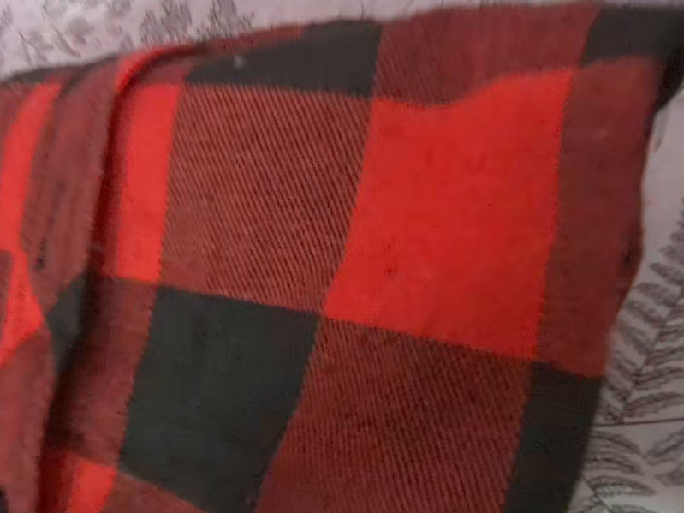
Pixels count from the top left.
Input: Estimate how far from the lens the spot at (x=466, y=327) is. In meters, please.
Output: The spot at (x=466, y=327) sits about 0.099 m away.
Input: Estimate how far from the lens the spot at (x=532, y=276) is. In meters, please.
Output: The spot at (x=532, y=276) sits about 0.097 m away.
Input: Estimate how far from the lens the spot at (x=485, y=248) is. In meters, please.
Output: The spot at (x=485, y=248) sits about 0.100 m away.
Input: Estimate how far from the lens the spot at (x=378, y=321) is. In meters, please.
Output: The spot at (x=378, y=321) sits about 0.105 m away.
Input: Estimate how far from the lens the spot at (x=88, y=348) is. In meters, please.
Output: The spot at (x=88, y=348) sits about 0.132 m away.
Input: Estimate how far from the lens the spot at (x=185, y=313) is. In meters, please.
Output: The spot at (x=185, y=313) sits about 0.122 m away.
